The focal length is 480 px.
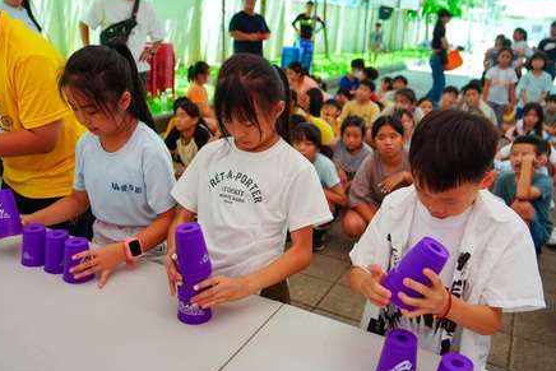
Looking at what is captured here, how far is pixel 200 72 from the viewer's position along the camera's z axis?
5.86 metres

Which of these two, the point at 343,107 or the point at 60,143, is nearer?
the point at 60,143

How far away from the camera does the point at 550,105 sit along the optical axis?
23.6ft

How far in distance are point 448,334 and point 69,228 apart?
1.64m

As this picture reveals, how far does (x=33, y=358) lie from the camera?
44.6 inches

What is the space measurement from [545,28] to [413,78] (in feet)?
74.5

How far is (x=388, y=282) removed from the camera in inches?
45.0

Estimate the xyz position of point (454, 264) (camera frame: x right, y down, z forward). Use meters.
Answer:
(0.50, 0.23, 1.39)

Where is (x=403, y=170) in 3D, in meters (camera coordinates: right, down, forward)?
(0.96, -0.12, 3.73)

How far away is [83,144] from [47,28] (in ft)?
23.1

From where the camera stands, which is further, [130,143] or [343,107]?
[343,107]

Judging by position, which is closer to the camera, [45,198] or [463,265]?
[463,265]

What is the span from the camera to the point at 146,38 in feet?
18.2

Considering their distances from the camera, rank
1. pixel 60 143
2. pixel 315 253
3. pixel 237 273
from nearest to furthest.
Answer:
1. pixel 237 273
2. pixel 60 143
3. pixel 315 253

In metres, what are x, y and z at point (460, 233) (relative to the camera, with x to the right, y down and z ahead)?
(0.52, 0.14, 1.39)

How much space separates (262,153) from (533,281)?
33.3 inches

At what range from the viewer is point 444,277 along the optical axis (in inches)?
55.9

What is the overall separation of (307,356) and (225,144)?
2.48 ft

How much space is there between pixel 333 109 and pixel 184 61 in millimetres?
6135

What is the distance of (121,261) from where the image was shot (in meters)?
1.56

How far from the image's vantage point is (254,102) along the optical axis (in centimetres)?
138

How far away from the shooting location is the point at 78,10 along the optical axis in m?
8.26

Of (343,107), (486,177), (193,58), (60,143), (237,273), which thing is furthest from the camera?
(193,58)
